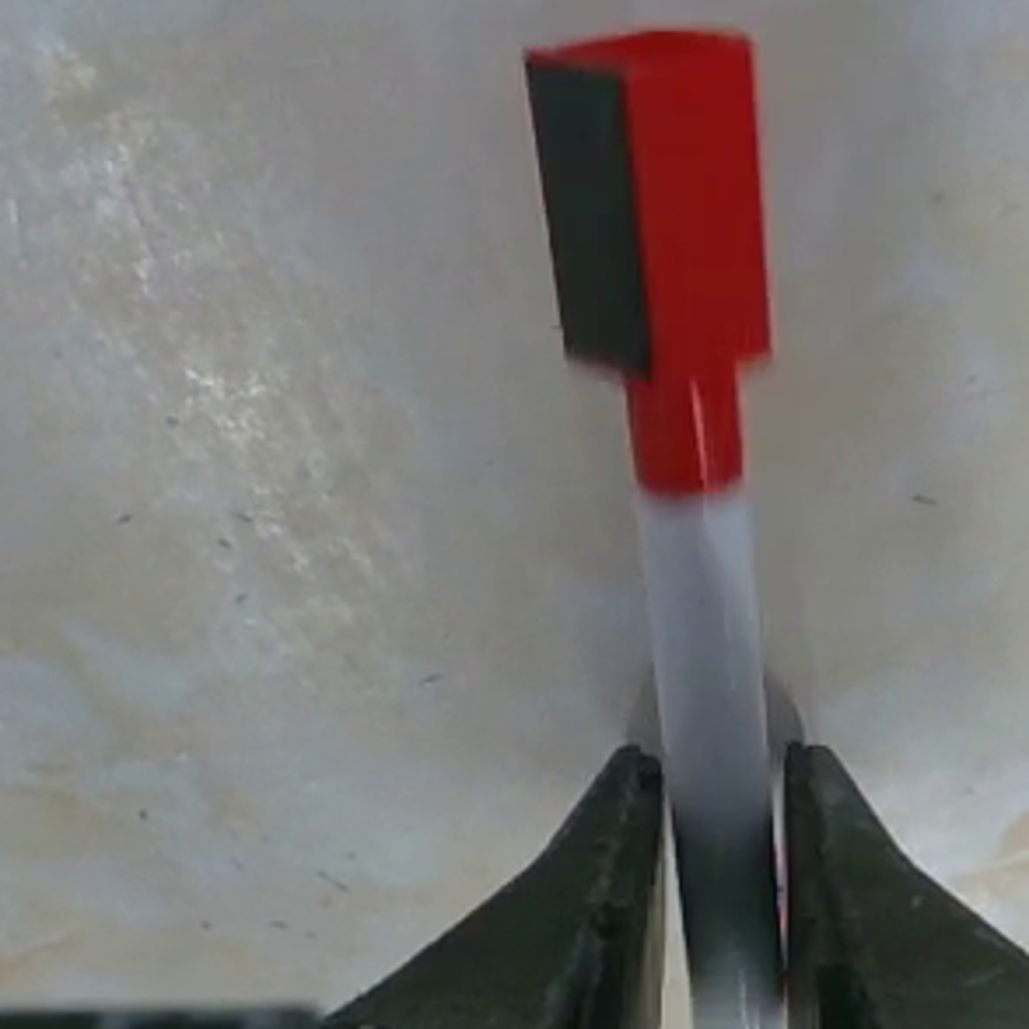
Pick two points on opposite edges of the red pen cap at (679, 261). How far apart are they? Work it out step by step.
Actual size ≈ 1.6 cm
Opposite edges: (555, 277), (764, 251)
Size in pixels = √((764 - 555)² + (277 - 251)²) = 211 px
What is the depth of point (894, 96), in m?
0.11
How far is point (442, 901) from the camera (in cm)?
16.1
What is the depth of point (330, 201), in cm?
11.5
